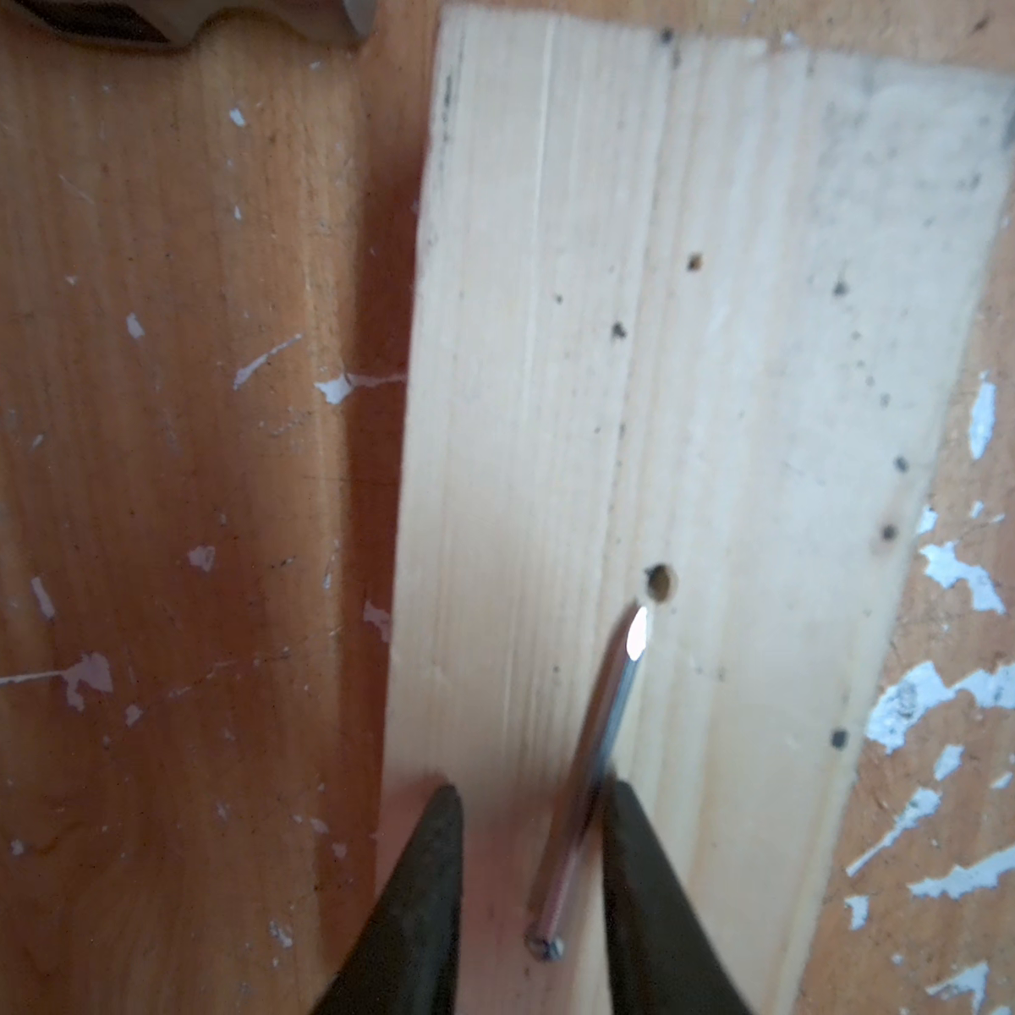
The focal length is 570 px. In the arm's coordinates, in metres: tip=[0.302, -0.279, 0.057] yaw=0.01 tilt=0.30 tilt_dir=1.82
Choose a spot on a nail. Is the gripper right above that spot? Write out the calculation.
Nail: at (589, 772)
Going straight down, the gripper lands at: (533, 804)
Offset right in the picture ≈ 0.010 m
Offset up in the picture ≈ 0.007 m
Picture right, in the arm's axes = (cos(yaw), sin(yaw)) = (cos(0.01), sin(0.01)) = (1.000, 0.010)
Picture up, in the arm's axes = (-sin(yaw), cos(yaw)) = (-0.010, 1.000)
Move = offset right · picture right + offset up · picture up = 0.010 · (1.000, 0.010) + 0.007 · (-0.010, 1.000) = (0.010, 0.007) m
Goal = tip + move = (0.302, -0.279) + (0.010, 0.007) = (0.312, -0.272) m
Length of the move = √(0.010² + 0.007²) = 0.012 m
Lined up (within 0.02 m)? 0.012 < 0.02, so yes
